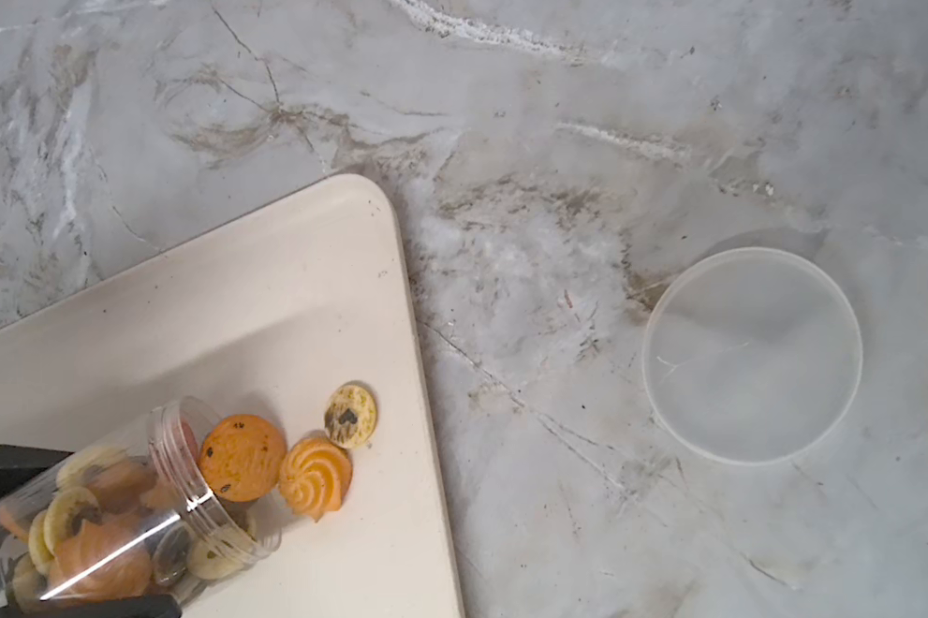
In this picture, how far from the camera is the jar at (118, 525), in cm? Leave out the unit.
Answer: 26.3
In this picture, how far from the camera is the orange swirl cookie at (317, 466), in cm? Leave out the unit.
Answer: 31.7
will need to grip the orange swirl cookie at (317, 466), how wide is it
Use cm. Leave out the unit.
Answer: 3.5
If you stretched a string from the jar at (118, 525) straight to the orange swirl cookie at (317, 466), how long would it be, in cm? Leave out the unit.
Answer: 8.8
